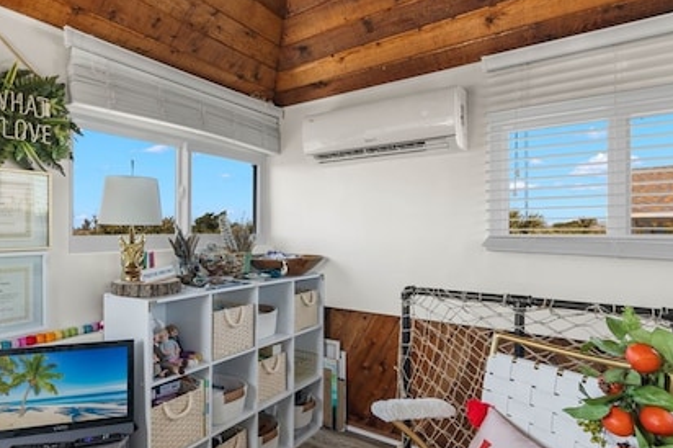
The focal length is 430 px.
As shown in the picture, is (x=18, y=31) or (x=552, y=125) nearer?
(x=18, y=31)

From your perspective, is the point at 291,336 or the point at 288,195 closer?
the point at 291,336

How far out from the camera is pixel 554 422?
5.38ft

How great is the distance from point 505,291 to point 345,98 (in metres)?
1.48

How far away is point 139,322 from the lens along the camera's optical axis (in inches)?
66.8

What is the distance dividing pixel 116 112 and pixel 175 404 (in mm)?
1367

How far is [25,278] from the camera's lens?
1.61m

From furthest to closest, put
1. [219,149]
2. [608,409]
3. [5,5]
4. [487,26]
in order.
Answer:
[219,149], [487,26], [5,5], [608,409]

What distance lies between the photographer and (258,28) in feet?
7.99

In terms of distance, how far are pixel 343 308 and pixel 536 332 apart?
1079 mm

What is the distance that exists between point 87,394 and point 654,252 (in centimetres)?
242

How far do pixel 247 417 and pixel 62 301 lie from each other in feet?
3.57

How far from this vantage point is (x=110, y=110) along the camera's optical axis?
6.18ft

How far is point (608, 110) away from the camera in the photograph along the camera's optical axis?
2.14 metres

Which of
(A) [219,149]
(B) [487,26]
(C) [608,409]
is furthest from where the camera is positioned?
(A) [219,149]

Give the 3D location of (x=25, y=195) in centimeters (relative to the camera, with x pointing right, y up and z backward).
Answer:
(-130, 12, -162)

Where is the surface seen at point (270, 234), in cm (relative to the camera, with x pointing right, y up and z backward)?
(-50, -8, -307)

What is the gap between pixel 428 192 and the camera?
2549 mm

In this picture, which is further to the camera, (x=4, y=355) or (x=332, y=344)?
(x=332, y=344)

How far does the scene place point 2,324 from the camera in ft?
5.02

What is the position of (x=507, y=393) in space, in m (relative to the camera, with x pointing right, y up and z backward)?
(0.65, -0.67, -1.79)

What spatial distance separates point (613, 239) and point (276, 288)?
5.50ft

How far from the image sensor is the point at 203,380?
1935 mm
